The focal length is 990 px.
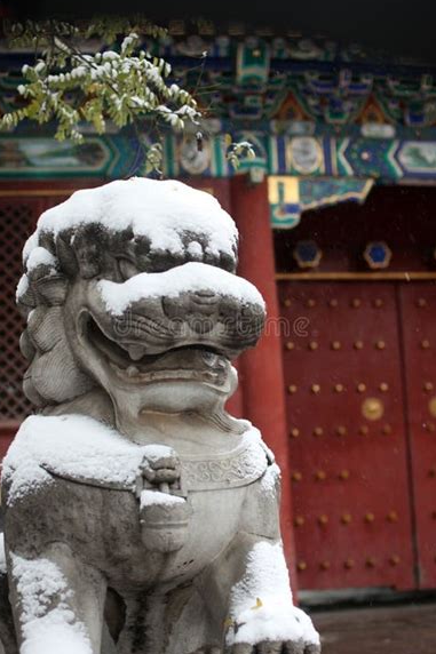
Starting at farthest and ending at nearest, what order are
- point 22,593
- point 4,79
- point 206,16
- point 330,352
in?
point 330,352 > point 4,79 > point 22,593 > point 206,16

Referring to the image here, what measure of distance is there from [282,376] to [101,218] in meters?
3.96

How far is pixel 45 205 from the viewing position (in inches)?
243

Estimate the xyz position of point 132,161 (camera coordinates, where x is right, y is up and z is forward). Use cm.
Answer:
(-54, 104, 622)

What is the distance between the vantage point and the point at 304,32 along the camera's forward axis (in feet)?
2.41

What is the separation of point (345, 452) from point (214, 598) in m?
4.85

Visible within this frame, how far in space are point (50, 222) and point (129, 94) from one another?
1477mm

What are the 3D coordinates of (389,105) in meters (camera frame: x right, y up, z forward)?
(1.15, 1.48, 6.61)

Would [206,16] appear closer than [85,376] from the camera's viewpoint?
Yes

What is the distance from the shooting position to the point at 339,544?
7.09 meters

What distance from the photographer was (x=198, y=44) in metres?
5.92

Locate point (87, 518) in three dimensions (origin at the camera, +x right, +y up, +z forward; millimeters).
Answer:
(-305, -448, 2320)

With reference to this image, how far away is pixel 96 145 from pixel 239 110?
37.3 inches

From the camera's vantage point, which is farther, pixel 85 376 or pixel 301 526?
pixel 301 526

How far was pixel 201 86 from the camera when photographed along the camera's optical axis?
20.3 feet

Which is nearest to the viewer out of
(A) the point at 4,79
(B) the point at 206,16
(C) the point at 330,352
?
(B) the point at 206,16

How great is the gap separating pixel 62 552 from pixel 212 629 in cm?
48

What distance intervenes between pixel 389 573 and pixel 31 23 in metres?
6.71

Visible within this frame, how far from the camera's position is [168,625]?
8.30 feet

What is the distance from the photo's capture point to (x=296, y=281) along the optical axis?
7.34m

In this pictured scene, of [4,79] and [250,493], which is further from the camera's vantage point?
[4,79]

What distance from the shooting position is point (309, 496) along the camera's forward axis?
7.12m

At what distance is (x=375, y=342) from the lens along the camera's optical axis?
24.3ft
